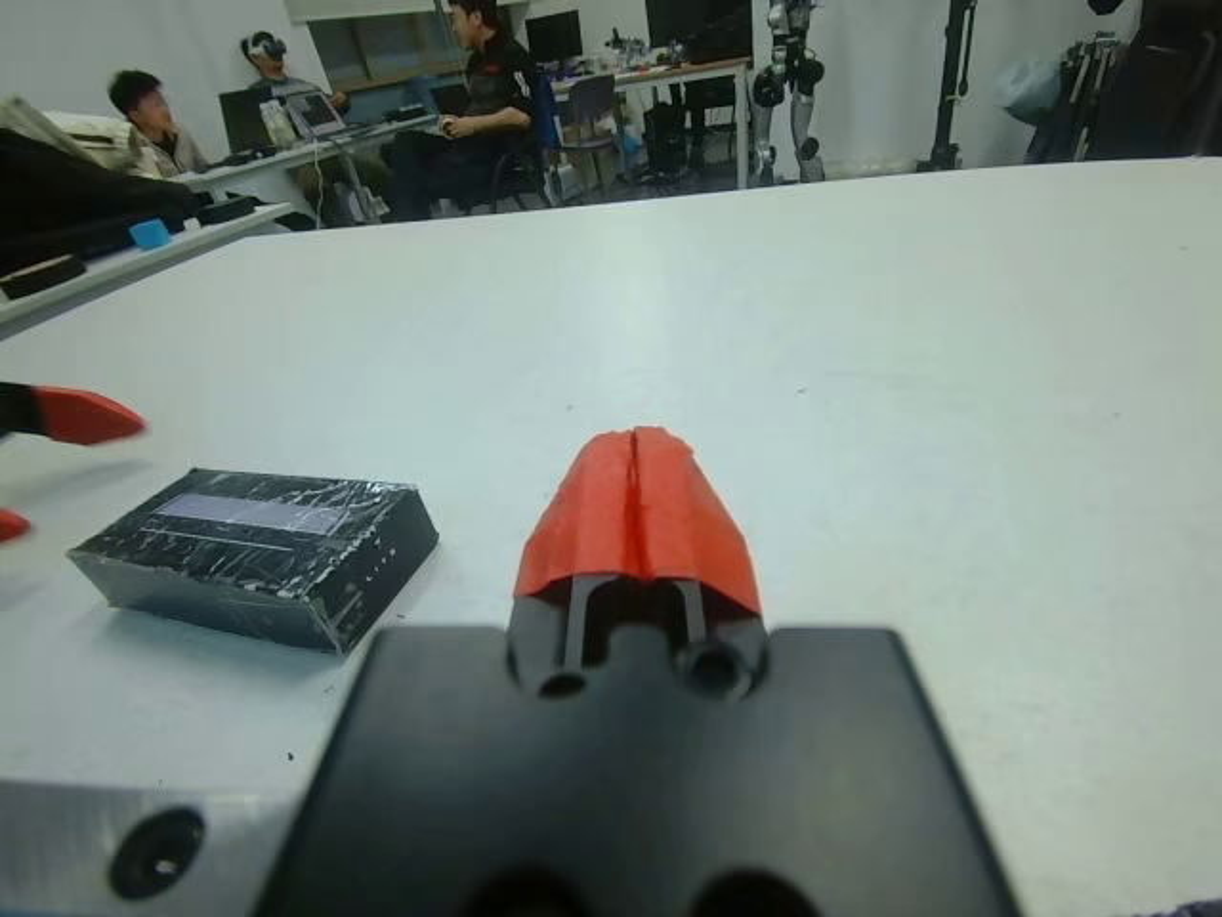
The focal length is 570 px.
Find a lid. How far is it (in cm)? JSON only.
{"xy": [258, 551], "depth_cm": 18.3}
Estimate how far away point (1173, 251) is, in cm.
31.1
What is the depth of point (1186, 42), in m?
1.010
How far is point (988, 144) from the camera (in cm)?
221.5
